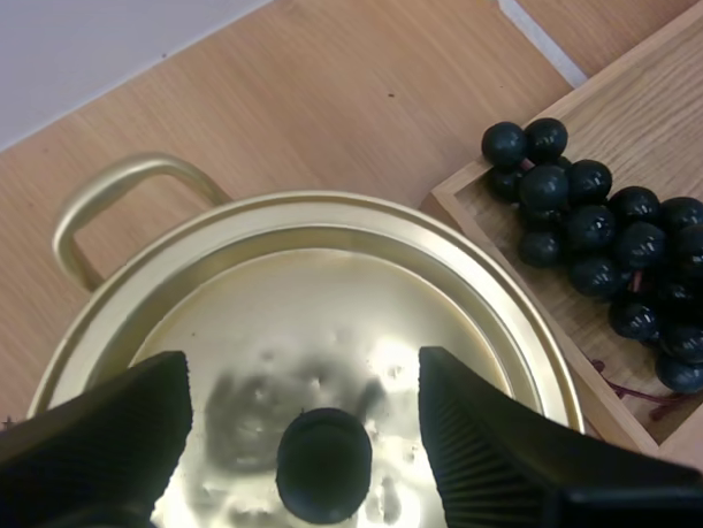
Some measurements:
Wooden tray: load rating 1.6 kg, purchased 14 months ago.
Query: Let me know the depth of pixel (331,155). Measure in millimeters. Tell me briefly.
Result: From where the picture was taken, pixel (331,155) is about 238 mm away.
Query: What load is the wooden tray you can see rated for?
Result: 1.6 kg
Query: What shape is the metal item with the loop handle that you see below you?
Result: Round
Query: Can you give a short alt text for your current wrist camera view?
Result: A robot gripper hovers over a gold-coloured metal pot lid beside a wooden tray of dark artificial-looking grapes.
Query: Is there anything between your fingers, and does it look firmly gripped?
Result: A dark round knob is between them, but it doesn't look gripped
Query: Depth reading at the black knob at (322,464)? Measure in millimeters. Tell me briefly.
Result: The depth of the black knob at (322,464) is 110 mm.
